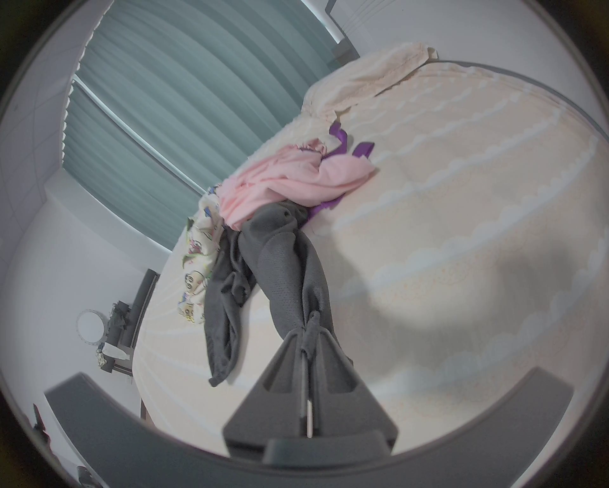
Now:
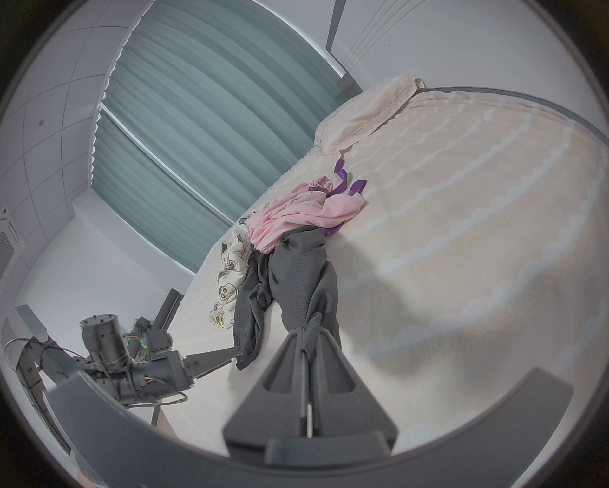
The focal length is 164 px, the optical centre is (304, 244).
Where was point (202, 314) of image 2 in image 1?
[172, 303]
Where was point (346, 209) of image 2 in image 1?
[351, 176]
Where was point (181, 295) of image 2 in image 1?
[157, 276]
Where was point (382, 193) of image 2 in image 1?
[398, 159]
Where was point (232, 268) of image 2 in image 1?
[198, 251]
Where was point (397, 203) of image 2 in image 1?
[422, 173]
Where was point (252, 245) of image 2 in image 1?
[223, 220]
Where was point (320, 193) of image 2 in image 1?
[313, 154]
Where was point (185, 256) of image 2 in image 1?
[161, 234]
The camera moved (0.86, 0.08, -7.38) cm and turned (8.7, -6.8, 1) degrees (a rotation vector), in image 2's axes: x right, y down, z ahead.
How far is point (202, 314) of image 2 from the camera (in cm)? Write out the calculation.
Same point in image 1: (172, 303)
Lens distortion: too large to triangulate
Depth ≈ 55.1 cm
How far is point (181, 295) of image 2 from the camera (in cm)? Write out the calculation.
Same point in image 1: (157, 276)
Lens distortion: too large to triangulate
Depth ≈ 225.9 cm
